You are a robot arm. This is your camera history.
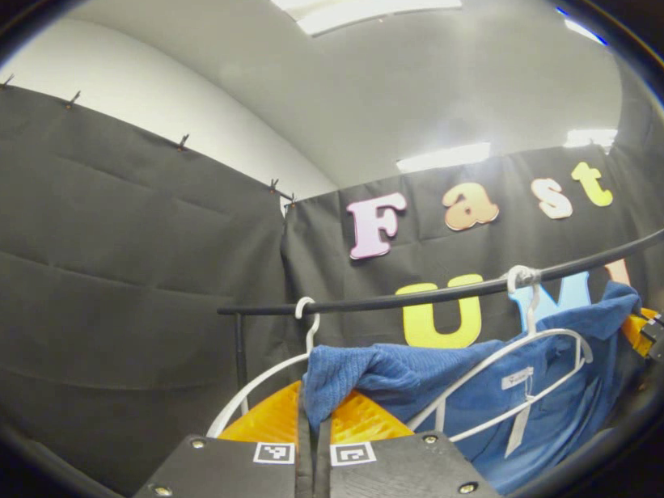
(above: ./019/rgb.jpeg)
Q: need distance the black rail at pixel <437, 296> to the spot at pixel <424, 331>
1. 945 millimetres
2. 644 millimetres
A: 2.
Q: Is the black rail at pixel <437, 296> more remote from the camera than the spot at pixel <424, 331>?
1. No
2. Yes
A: 1.
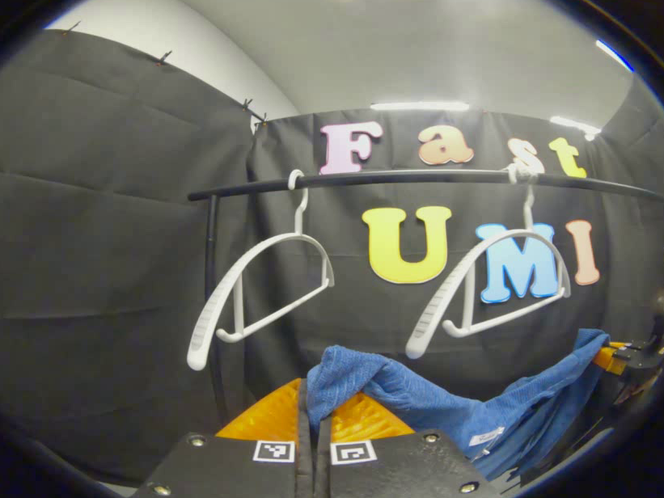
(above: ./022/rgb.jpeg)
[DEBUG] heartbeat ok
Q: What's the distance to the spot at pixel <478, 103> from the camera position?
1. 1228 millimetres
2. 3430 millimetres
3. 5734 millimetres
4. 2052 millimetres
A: 4.
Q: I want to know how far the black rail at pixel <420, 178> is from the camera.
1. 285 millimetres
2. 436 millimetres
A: 1.
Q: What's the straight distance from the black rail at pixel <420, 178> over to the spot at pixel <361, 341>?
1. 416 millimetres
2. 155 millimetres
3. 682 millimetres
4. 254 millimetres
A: 3.
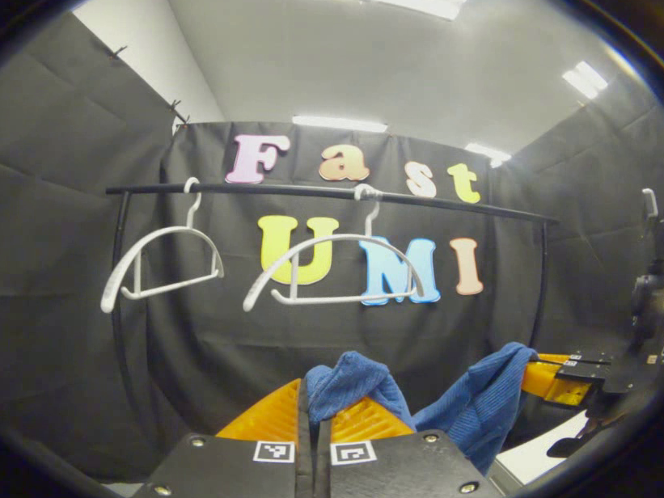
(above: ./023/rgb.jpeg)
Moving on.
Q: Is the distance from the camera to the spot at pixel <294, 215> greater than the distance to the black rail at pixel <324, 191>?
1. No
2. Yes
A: 2.
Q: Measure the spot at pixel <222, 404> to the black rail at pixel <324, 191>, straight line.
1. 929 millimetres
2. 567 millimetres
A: 1.
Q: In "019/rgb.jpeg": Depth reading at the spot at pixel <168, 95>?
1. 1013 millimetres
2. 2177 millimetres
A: 1.
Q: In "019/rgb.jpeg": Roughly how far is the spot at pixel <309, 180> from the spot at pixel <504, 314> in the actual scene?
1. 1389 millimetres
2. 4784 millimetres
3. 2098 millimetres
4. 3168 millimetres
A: 3.
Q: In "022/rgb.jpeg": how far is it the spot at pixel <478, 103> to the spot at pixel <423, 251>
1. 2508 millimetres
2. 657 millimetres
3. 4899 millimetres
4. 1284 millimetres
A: 1.
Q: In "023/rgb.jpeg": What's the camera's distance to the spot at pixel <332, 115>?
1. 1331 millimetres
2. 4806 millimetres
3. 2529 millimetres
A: 3.
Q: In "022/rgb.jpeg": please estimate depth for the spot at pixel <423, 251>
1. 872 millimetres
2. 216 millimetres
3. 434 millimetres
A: 1.
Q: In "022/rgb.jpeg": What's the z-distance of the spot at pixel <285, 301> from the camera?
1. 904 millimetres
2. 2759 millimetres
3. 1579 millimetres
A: 1.
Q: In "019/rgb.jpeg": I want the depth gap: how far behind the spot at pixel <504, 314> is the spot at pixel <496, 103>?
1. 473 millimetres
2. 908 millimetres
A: 2.
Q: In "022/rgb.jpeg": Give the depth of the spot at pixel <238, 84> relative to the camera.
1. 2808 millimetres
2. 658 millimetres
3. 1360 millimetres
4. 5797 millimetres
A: 3.
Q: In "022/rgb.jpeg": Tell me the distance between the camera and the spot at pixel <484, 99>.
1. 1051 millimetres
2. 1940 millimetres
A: 2.
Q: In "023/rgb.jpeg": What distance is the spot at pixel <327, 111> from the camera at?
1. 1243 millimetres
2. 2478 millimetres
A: 2.
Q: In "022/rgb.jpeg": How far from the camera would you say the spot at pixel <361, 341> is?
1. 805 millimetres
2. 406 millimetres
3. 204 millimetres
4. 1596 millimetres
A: 1.
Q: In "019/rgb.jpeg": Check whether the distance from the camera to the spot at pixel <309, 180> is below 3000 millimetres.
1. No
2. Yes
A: 2.
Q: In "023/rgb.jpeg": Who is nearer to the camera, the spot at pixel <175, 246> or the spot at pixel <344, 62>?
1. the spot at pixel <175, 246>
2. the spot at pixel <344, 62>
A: 1.
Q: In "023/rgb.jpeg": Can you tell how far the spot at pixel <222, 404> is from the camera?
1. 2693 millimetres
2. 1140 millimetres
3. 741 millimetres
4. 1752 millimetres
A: 3.
